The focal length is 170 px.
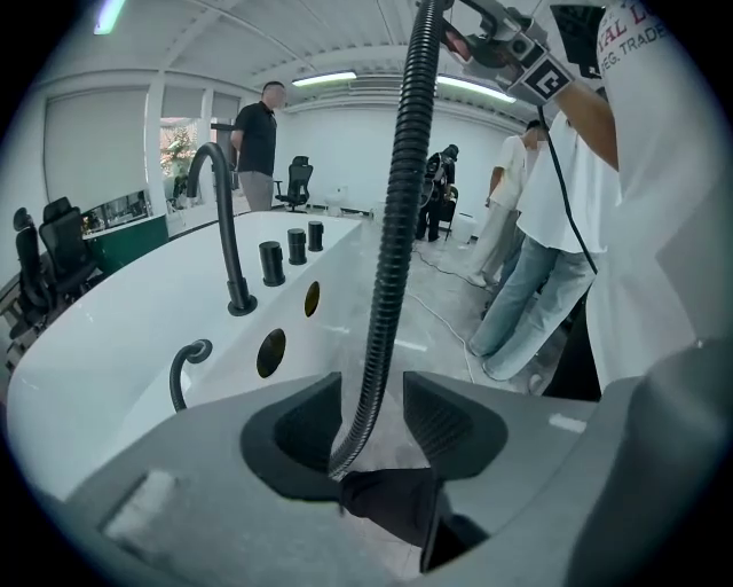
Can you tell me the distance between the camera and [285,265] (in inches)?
16.13

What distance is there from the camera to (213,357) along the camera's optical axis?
0.183 metres

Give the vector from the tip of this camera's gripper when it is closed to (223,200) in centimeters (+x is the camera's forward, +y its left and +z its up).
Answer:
(7.8, 21.5, 18.1)

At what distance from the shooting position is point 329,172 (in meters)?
3.566

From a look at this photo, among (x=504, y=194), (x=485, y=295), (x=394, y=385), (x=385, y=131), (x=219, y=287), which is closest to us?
(x=219, y=287)

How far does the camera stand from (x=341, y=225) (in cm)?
81.3

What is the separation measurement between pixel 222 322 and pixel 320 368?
476 mm

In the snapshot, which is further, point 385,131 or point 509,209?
point 385,131

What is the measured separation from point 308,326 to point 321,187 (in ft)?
14.226

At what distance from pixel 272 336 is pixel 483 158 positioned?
4413 millimetres

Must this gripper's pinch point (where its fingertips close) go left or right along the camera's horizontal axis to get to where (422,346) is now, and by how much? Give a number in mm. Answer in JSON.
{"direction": "right", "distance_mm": 312}

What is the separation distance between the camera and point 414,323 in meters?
1.116

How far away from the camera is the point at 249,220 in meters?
0.856

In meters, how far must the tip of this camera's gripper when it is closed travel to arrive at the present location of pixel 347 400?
0.719

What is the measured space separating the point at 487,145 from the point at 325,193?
378.1 cm

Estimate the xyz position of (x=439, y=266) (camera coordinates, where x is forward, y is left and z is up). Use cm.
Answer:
(194.0, -84.3, 26.0)

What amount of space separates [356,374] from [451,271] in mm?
1637

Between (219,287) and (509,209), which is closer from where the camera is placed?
(219,287)

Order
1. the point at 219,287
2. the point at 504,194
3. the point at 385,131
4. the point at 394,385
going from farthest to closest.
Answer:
the point at 385,131
the point at 504,194
the point at 394,385
the point at 219,287

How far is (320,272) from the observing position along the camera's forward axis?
49.6 cm

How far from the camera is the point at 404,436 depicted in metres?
0.568

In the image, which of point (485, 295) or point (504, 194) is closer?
point (504, 194)

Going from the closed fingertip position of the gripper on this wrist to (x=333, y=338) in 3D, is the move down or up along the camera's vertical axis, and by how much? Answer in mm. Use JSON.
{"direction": "down", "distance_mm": 180}

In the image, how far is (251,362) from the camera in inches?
10.15

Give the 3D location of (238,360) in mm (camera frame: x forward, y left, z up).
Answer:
(227, 208, -116)

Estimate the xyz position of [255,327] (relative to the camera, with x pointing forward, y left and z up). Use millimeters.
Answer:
(262, 192, -67)

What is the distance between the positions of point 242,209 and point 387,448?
4276 mm
